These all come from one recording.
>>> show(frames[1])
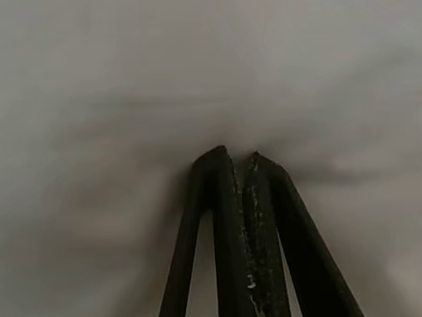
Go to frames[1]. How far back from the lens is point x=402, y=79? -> 0.161 meters.
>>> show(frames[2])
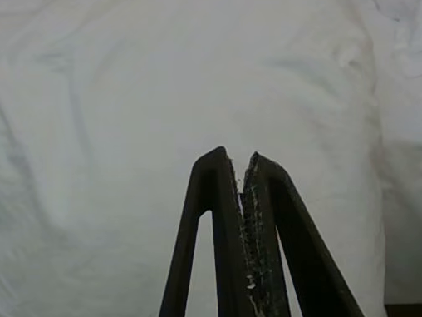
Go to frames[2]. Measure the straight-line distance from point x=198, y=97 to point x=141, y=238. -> 0.136 meters.
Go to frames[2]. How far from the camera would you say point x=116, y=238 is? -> 0.446 meters.
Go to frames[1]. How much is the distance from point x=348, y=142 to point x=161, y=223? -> 0.061 meters.
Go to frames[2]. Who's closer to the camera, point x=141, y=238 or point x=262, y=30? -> Point x=141, y=238.
